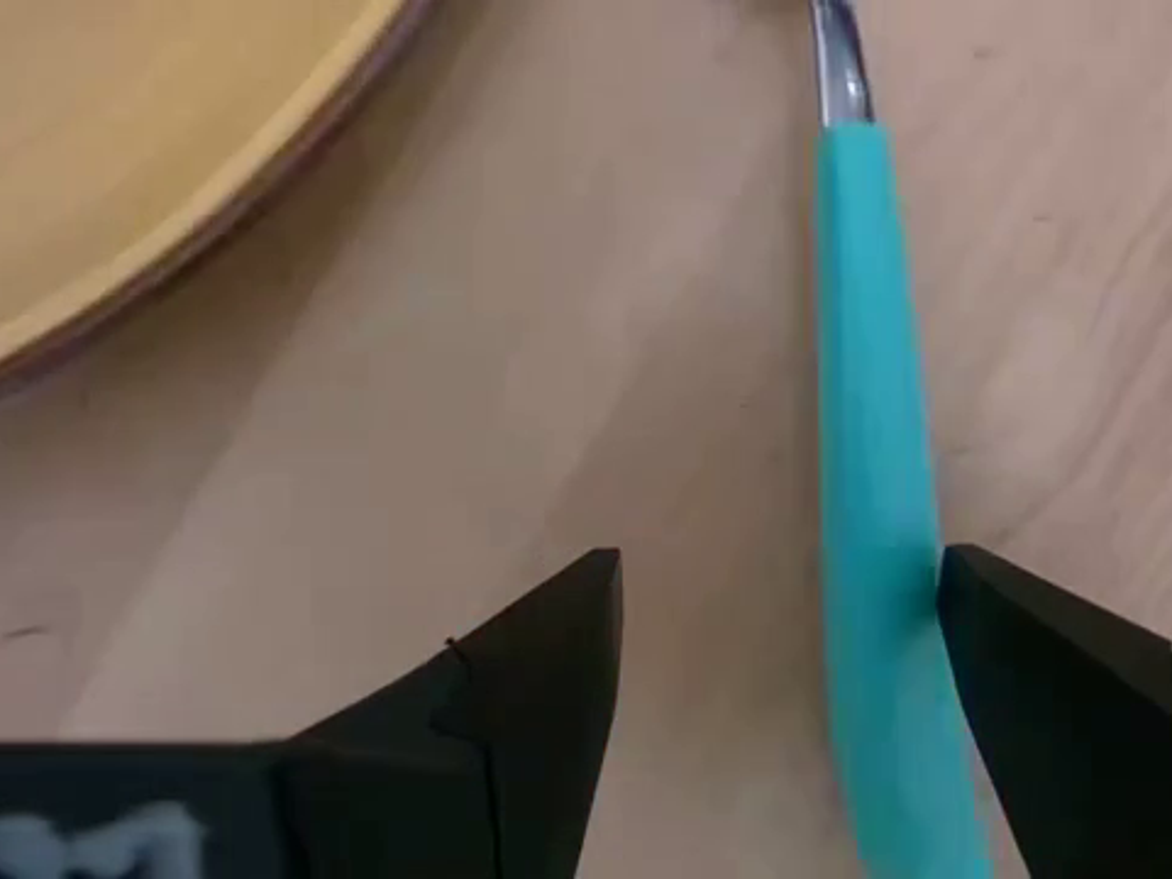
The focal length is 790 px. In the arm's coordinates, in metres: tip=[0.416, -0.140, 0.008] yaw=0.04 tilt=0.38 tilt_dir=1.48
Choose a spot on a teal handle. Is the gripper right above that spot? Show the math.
Teal handle: pixel (899, 731)
Spot straight below the gripper: (768, 567)
Error right in the picture ≈ 0.017 m
Error up in the picture ≈ -0.022 m
Picture right, in the arm's axes = (cos(yaw), sin(yaw)) = (cos(0.04), sin(0.04)) = (0.999, 0.040)
Picture up, in the arm's axes = (-sin(yaw), cos(yaw)) = (-0.040, 0.999)
Move = error right × picture right + error up × picture up = 0.017 × (0.999, 0.040) + (-0.022) × (-0.040, 0.999) = (0.018, -0.021) m
Goal = tip + move = (0.416, -0.140) + (0.018, -0.021) = (0.434, -0.161) m
Distance to move = √(0.018² + (-0.021)²) = 0.028 m
Lined up (within 0.02 m)? 0.028 ≥ 0.02, so no
